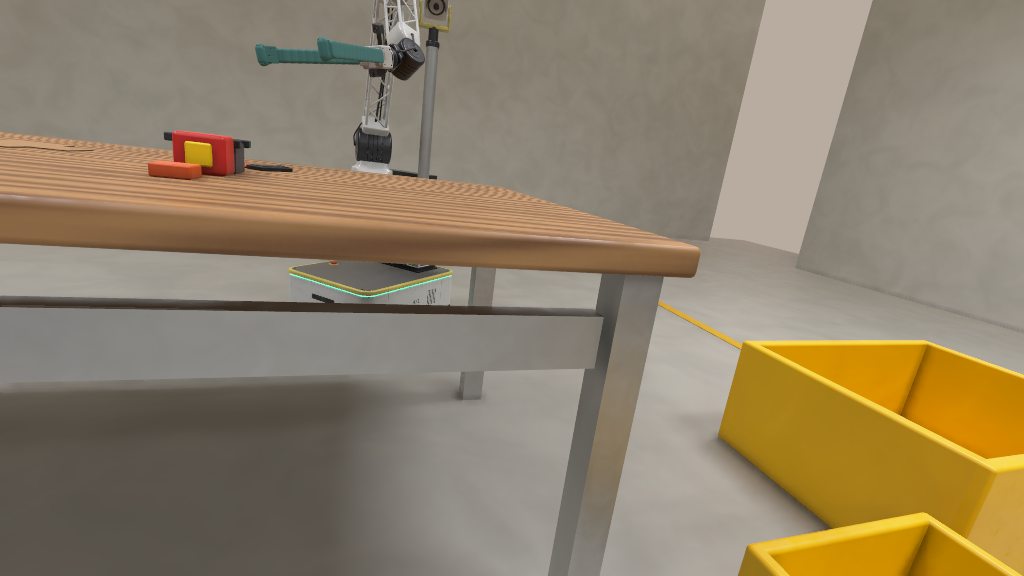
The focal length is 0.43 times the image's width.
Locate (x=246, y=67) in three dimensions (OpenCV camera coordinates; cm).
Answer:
(-305.5, -253.7, 529.9)

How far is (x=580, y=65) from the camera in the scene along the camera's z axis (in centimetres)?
643.6

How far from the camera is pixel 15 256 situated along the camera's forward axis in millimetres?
2661

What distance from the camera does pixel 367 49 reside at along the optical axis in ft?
3.879

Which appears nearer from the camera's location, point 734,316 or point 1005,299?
point 734,316

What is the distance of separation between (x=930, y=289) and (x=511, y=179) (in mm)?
4921

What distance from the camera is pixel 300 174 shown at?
109.0cm

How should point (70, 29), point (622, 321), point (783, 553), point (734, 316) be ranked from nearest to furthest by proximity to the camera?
1. point (622, 321)
2. point (783, 553)
3. point (734, 316)
4. point (70, 29)

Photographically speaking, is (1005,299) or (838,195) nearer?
(1005,299)

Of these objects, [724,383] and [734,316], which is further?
[734,316]

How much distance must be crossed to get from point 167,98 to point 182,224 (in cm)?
620.6

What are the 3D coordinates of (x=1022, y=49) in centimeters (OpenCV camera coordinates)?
(450.5, -210.4, 406.3)

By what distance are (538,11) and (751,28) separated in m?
3.479

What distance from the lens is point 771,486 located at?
1.437 metres

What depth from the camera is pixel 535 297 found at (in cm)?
318.0

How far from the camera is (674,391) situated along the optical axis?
2.010 m

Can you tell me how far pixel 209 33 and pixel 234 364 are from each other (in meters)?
6.167

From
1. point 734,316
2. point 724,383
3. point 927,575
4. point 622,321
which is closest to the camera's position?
point 622,321

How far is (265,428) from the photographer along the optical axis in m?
1.404

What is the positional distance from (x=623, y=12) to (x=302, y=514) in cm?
717.5

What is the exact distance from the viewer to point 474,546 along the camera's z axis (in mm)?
1074

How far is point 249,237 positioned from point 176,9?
630.2cm

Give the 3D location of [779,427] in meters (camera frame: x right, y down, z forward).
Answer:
(0.838, 0.437, 1.442)
